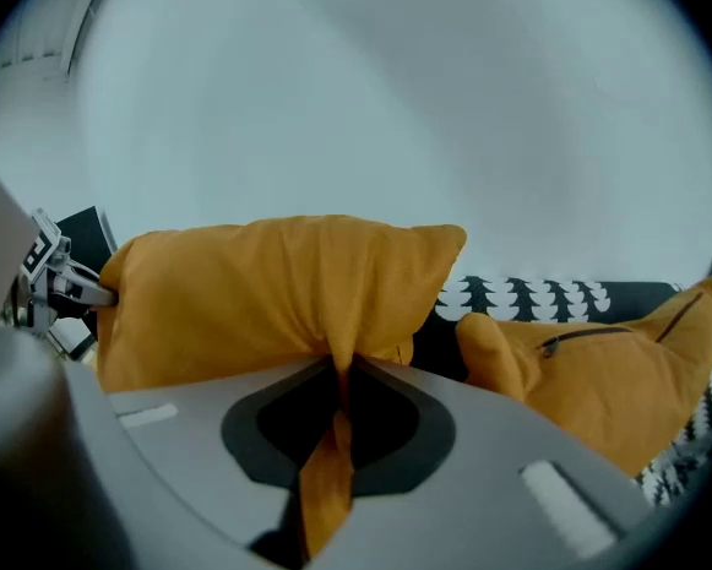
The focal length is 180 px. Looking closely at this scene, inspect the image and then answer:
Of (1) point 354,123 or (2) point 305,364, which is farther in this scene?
(1) point 354,123

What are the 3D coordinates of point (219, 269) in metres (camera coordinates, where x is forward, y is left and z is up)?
(0.101, 0.086, 0.009)

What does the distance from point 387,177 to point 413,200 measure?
42 millimetres

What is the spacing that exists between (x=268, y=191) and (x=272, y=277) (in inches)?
8.21

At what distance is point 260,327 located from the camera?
0.343 ft

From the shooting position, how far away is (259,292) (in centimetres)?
10.3

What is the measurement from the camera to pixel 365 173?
20.1 cm

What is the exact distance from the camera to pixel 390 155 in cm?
18.4

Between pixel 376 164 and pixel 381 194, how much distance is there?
36 millimetres

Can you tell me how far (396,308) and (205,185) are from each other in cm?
39.4

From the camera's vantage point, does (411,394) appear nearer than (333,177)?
Yes

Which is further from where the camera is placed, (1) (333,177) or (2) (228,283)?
(1) (333,177)

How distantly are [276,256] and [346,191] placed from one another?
6.22 inches

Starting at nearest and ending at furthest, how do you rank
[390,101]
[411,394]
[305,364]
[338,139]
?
[411,394] → [305,364] → [390,101] → [338,139]

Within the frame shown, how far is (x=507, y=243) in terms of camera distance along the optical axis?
0.663ft

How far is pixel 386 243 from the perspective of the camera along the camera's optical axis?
0.356ft

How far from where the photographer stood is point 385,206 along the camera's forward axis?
21.9 centimetres

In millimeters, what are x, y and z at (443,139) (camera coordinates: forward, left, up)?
(160, -99, 158)

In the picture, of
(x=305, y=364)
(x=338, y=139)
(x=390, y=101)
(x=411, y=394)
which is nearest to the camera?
(x=411, y=394)

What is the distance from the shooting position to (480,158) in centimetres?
16.0

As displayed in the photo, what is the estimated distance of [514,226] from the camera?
18.9 centimetres

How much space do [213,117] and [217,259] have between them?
0.30 metres

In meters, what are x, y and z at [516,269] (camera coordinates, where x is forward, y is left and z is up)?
(0.216, -0.224, 0.017)
